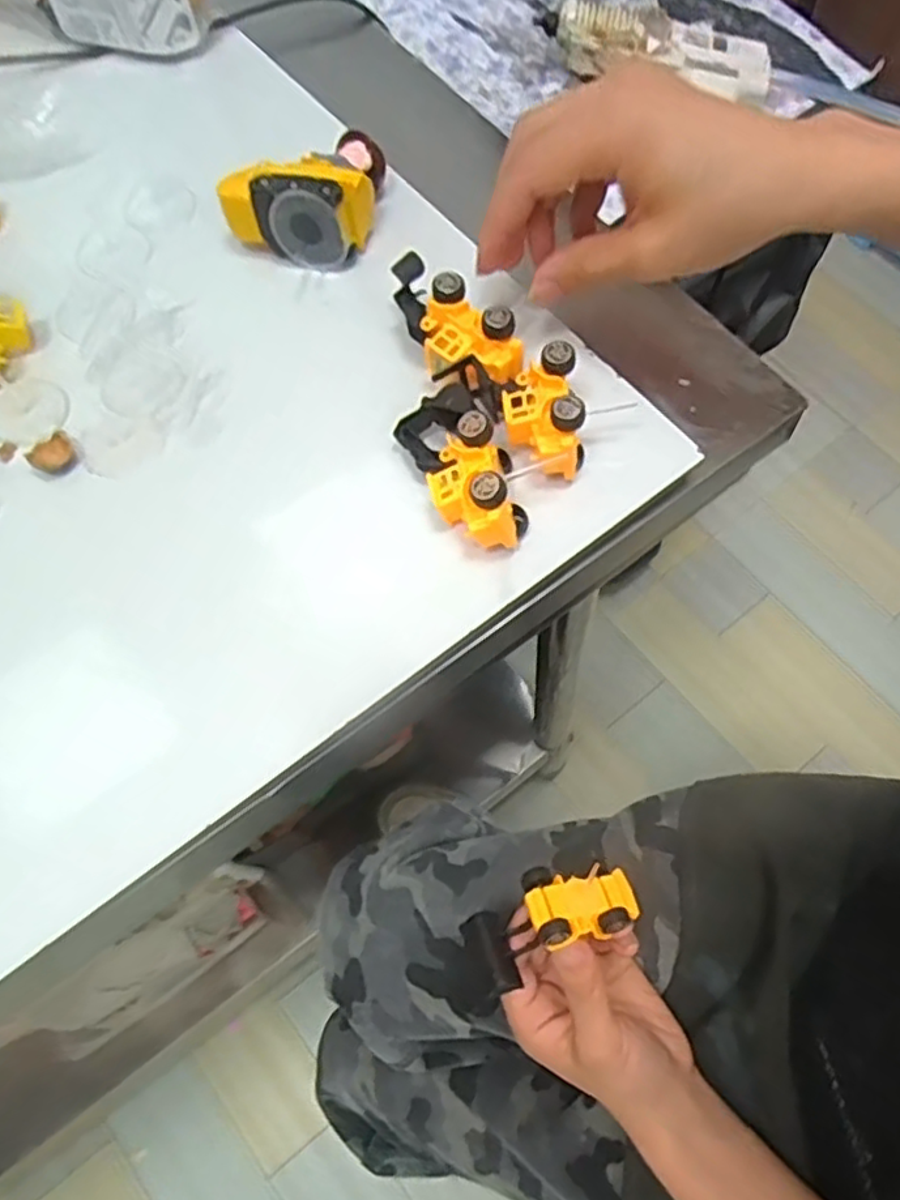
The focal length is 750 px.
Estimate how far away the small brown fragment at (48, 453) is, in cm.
34.6
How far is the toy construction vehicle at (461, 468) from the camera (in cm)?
33.0
